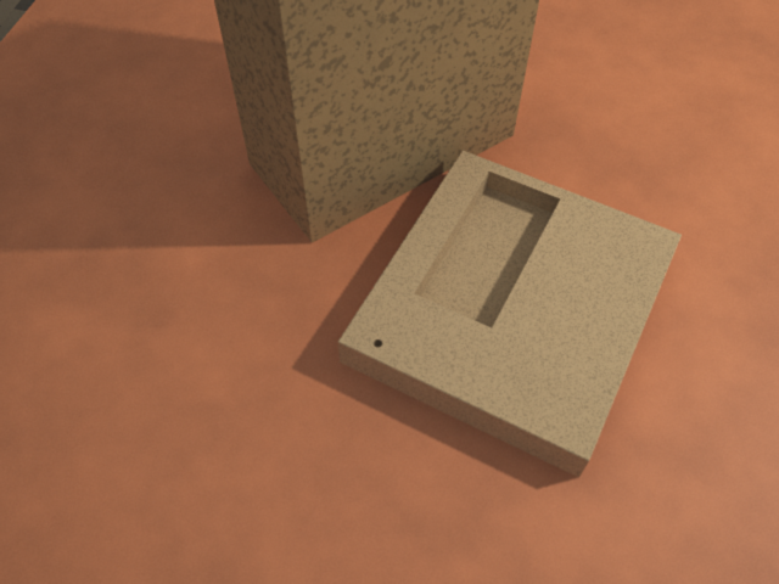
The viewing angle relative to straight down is 33°.
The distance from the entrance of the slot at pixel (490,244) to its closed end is 1.5 cm.
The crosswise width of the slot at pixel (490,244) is 4.8 cm.
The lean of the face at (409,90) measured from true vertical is 0°.
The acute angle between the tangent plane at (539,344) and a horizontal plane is 0°.
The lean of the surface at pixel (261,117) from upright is 0°.
